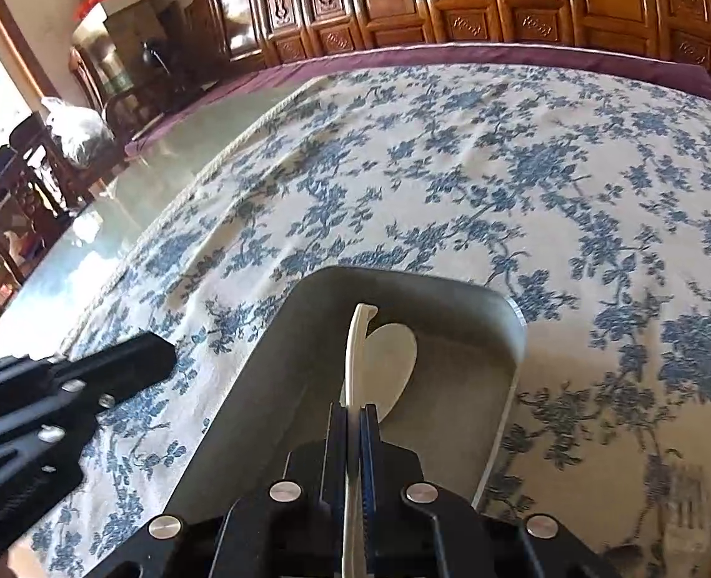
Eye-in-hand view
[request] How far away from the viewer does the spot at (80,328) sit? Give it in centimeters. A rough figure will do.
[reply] It's about 36 centimeters away.
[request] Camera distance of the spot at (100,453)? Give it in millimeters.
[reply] Approximately 233 millimeters.
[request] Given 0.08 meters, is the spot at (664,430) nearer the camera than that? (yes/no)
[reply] no
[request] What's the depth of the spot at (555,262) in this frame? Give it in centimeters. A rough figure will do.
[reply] It's 23 centimeters away.
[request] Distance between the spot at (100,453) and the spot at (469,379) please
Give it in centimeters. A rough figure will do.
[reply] About 28 centimeters apart.
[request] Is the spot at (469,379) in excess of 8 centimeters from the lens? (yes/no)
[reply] yes
